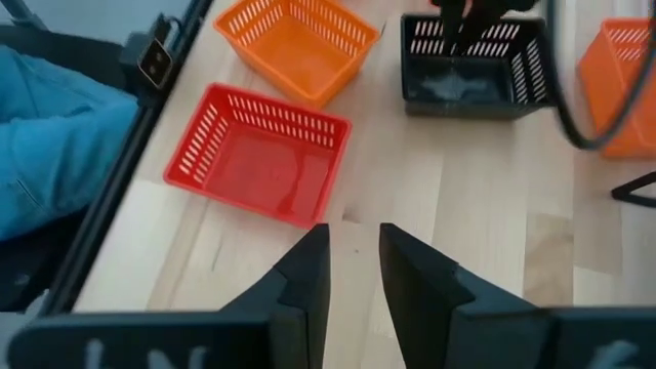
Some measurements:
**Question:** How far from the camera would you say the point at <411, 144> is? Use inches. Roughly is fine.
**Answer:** 15

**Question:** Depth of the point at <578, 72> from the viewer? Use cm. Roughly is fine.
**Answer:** 41

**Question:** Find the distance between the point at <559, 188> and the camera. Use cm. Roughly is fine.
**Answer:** 36

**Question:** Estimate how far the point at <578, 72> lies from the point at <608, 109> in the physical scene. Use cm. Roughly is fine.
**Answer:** 7

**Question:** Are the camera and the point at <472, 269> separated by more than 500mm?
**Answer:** No

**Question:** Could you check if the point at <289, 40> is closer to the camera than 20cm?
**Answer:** No

